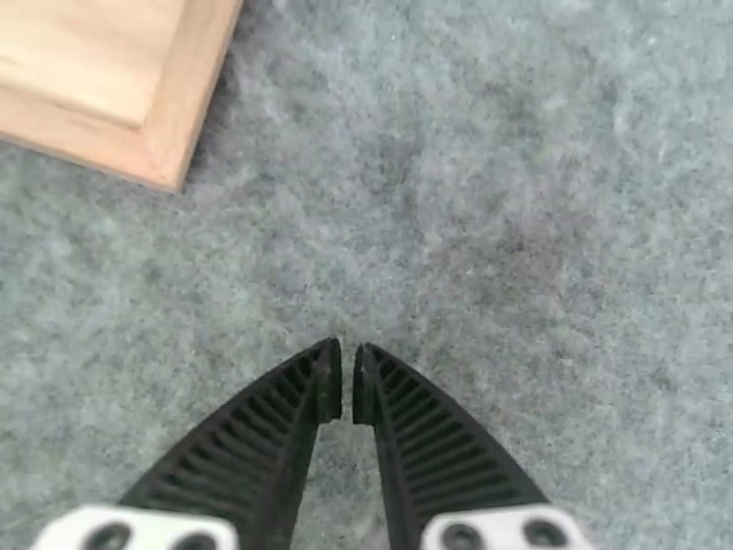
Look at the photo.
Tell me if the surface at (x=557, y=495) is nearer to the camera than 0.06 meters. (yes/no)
No
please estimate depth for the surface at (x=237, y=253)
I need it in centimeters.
13.2
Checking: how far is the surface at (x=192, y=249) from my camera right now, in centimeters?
12.9
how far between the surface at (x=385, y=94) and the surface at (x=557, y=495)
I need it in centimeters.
12.5
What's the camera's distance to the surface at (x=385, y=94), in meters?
0.141
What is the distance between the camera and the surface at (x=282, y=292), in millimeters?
134
